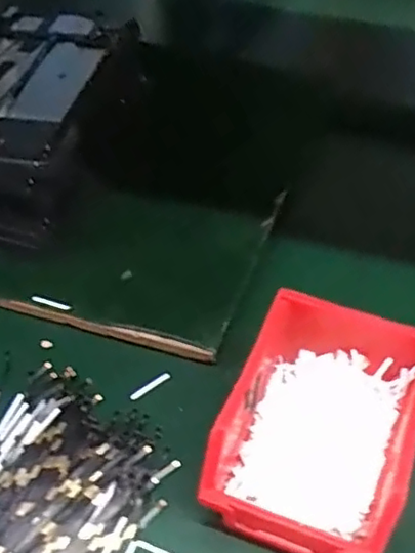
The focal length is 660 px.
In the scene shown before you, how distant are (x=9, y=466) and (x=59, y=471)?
0.034 metres

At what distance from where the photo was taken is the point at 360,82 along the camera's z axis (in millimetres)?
911

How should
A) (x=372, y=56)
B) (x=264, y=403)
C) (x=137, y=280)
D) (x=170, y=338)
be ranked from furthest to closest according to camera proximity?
(x=372, y=56), (x=137, y=280), (x=170, y=338), (x=264, y=403)

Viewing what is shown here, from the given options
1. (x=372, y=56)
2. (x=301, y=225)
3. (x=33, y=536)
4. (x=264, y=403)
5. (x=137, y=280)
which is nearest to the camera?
(x=33, y=536)

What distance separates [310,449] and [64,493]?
0.514 ft

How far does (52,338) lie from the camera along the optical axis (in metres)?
0.486

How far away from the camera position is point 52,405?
1.446ft

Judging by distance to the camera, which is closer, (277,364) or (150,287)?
(277,364)

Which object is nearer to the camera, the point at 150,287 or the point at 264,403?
the point at 264,403

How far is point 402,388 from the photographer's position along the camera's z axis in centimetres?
42.1

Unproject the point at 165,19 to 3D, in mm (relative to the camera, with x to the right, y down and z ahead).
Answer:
(-61, -363, 1015)

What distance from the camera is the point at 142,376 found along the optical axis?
0.462m

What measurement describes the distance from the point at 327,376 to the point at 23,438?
0.204 m

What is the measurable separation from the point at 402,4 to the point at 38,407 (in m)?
0.745

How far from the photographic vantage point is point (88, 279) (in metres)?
0.517

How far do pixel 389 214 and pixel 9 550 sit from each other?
0.450 m

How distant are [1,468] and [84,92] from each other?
0.327m

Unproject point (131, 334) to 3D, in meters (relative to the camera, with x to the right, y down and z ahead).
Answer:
(-0.055, 0.042, 0.472)

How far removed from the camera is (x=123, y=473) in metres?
0.408

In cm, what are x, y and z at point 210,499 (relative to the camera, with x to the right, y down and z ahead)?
(0.2, 12.8, 36.5)

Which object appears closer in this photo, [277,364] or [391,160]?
[277,364]

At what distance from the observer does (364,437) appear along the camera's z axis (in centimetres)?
40.5

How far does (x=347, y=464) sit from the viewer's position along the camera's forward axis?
0.397 m
